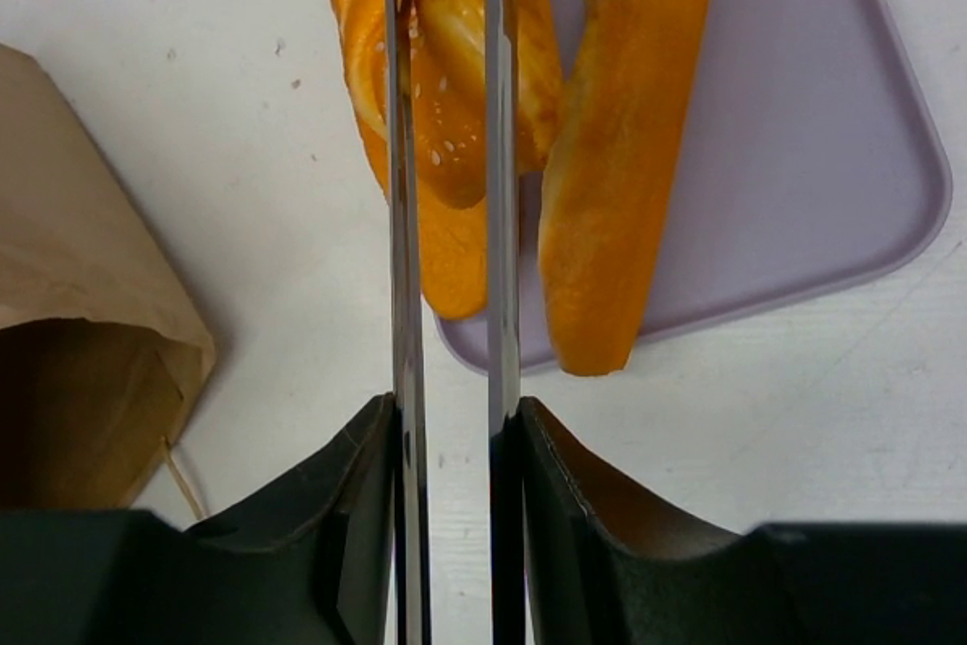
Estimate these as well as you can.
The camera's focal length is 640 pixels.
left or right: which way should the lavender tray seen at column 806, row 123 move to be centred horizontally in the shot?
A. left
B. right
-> A
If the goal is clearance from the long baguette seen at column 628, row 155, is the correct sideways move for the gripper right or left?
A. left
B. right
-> A
